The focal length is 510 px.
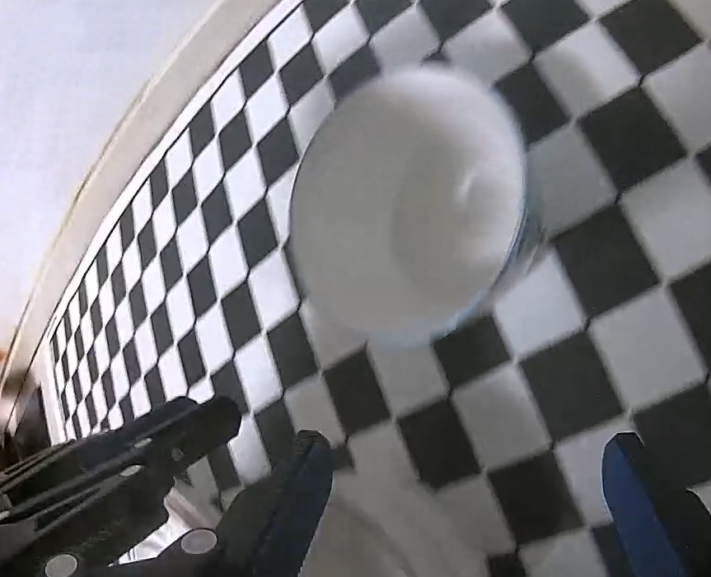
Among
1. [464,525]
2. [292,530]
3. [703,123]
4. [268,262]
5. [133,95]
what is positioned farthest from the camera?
[133,95]

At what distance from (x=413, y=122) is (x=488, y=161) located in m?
0.045

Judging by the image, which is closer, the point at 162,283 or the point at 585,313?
the point at 585,313

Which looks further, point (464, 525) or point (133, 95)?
point (133, 95)

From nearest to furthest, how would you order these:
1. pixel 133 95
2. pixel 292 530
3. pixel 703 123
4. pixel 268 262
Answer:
1. pixel 292 530
2. pixel 703 123
3. pixel 268 262
4. pixel 133 95

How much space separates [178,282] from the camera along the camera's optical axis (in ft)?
1.461

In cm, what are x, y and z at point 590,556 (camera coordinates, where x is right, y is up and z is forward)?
(10.9, -13.3, 20.5)

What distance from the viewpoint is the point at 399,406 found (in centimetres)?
28.3

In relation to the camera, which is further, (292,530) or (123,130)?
(123,130)

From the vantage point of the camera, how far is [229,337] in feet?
1.280

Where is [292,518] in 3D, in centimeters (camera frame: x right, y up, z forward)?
(-1.4, -4.3, 9.0)

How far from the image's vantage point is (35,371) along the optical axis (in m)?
0.810

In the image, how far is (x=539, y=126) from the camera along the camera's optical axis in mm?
237

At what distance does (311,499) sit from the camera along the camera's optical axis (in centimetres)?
10.0

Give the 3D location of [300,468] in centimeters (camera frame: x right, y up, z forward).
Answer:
(-1.3, -3.7, 10.2)

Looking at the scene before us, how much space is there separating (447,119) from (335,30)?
16.0 centimetres

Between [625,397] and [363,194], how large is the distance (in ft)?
0.545

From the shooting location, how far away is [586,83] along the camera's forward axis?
0.222 m

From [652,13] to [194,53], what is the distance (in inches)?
14.68

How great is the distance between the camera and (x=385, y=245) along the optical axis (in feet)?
0.938

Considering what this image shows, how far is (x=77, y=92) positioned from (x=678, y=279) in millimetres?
498

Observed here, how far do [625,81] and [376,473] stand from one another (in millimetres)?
258

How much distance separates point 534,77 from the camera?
240 mm
